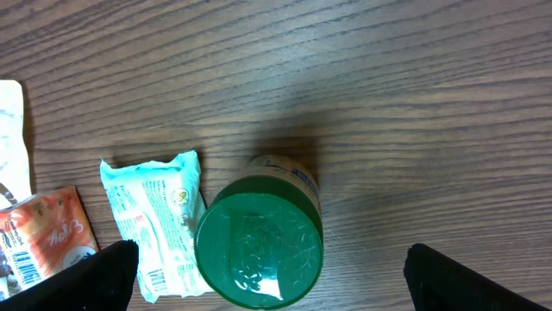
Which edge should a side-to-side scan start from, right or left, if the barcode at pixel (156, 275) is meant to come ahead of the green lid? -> Left.
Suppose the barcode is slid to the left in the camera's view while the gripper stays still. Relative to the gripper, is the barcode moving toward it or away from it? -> Away from it.
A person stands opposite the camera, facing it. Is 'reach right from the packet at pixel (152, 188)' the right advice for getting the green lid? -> No.
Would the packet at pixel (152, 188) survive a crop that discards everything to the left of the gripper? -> No.
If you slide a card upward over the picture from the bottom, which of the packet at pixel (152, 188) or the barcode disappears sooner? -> The barcode.
